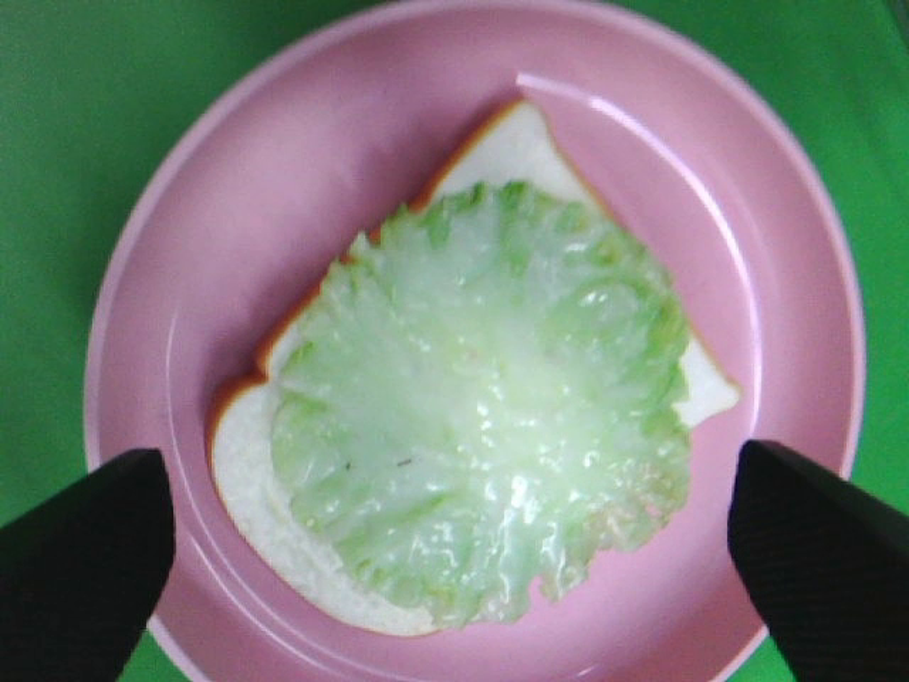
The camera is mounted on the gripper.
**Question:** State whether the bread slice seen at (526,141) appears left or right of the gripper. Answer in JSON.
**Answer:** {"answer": "right"}

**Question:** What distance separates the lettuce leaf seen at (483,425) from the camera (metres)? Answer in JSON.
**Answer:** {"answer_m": 0.191}

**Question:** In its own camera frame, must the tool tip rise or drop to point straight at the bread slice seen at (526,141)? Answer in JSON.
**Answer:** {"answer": "up"}

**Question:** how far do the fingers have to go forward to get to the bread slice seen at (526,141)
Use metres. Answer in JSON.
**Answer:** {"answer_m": 0.090}

